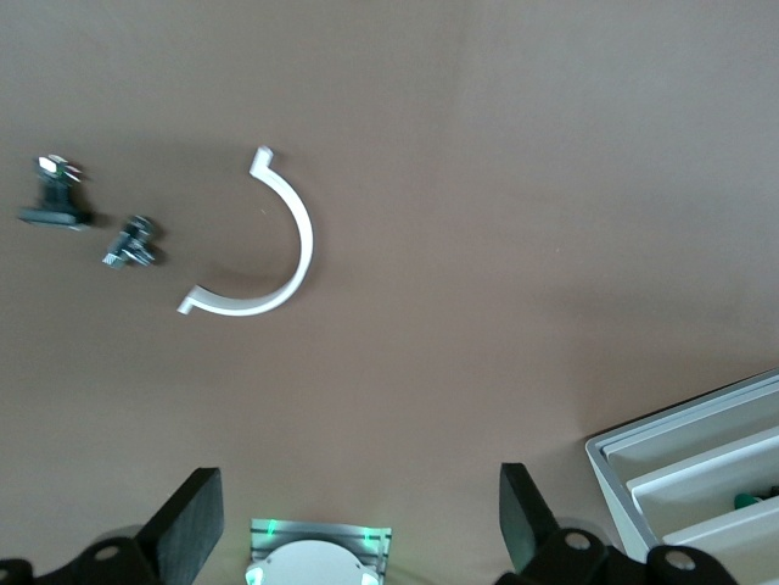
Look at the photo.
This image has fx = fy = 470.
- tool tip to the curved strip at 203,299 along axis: 0.343 m.
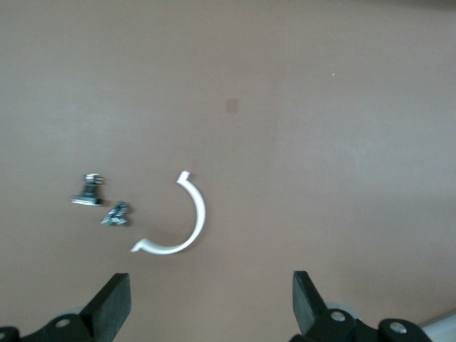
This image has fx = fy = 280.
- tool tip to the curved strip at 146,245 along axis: 0.399 m.
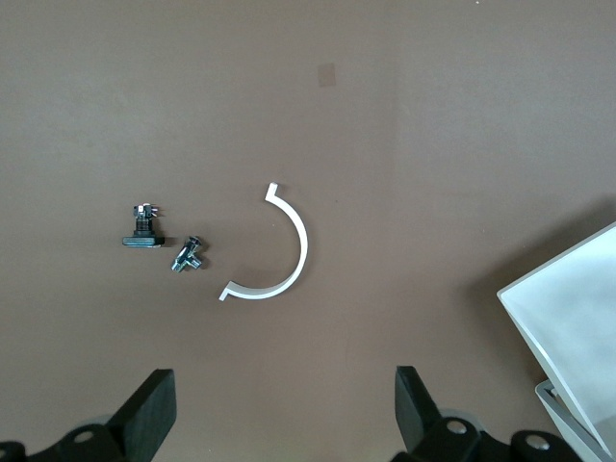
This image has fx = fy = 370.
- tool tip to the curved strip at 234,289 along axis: 0.405 m.
